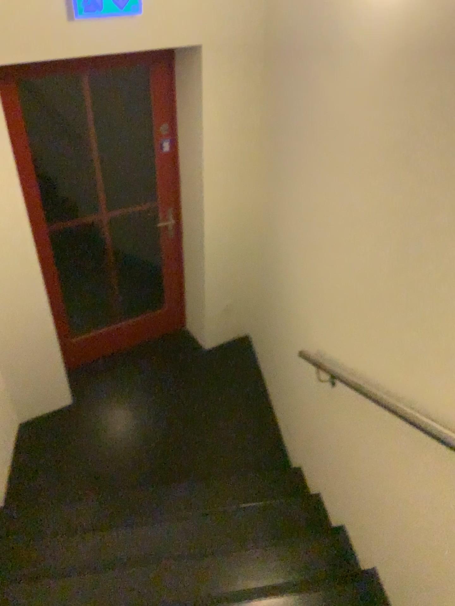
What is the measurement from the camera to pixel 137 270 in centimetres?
454

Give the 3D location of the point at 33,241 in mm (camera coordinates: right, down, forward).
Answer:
(-1010, -288, 2662)

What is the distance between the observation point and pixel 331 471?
2371mm

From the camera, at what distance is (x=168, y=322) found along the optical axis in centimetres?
394

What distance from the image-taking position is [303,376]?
8.75 feet

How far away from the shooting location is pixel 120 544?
2238mm

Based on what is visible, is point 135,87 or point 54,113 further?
point 135,87

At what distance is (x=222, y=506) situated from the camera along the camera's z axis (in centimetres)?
250

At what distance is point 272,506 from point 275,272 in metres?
1.31

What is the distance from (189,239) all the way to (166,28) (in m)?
1.32

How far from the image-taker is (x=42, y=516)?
248 centimetres

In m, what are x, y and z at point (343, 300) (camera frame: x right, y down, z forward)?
(0.46, 0.02, 2.02)

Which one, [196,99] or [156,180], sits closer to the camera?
[196,99]

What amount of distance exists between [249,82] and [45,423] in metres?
2.41

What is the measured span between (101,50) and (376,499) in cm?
226

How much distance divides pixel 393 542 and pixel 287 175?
1.74 m

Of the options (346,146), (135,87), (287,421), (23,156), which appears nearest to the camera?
(346,146)

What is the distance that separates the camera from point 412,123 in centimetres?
138

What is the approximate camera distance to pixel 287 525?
2.31 meters

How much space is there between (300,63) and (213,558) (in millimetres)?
2147

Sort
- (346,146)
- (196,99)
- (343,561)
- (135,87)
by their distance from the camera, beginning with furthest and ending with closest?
1. (135,87)
2. (196,99)
3. (343,561)
4. (346,146)

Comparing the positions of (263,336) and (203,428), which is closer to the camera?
(203,428)

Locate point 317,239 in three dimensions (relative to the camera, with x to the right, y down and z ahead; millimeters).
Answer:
(406, -257, 2275)
